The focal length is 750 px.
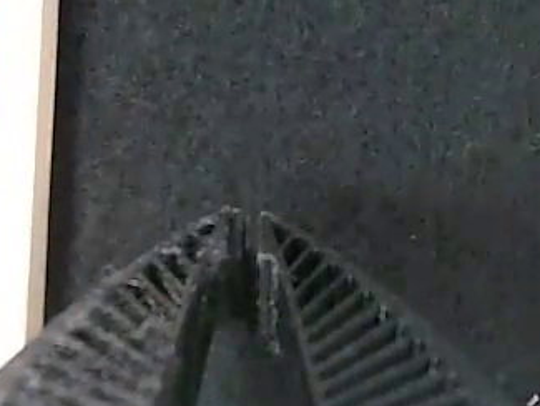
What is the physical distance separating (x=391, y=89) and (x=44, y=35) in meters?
0.063

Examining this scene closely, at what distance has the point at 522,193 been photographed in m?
0.135

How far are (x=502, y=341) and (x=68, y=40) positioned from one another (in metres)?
0.095

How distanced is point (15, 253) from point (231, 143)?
42 millimetres

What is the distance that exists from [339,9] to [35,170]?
0.061 meters

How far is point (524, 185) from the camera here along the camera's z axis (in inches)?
5.30

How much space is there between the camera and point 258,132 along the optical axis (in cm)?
13.6

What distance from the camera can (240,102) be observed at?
0.447 feet

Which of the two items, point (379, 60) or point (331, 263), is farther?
point (379, 60)

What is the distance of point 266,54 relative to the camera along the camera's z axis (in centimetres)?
13.6

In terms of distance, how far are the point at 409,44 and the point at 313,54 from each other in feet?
0.058

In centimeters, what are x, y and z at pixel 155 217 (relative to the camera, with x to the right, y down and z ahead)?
(-2.1, 0.2, 13.8)

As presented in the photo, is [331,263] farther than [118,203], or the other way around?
[118,203]

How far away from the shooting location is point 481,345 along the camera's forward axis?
136 mm

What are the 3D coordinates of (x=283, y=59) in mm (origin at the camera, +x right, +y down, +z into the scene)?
(2, -26, 136)

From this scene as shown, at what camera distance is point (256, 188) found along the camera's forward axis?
137mm

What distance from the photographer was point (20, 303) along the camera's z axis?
0.133 metres

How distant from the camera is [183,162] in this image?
137mm

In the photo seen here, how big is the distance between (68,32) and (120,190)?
0.101ft

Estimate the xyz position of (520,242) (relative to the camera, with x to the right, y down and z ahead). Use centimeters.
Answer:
(4.5, 0.7, 13.5)

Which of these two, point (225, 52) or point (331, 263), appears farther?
point (225, 52)
